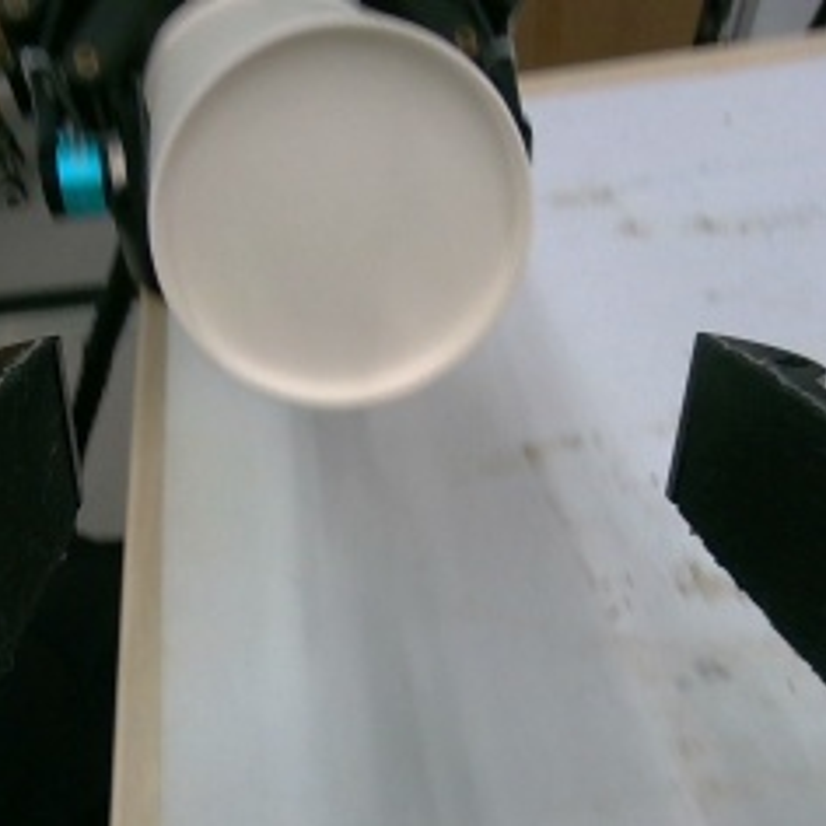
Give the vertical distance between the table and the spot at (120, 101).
Around 15.7 centimeters

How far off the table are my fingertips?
Around 13.4 centimeters

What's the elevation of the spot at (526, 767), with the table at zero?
Around 0.0 centimeters

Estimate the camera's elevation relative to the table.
Around 21.7 centimeters

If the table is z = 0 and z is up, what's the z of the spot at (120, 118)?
Around 15.5 centimeters

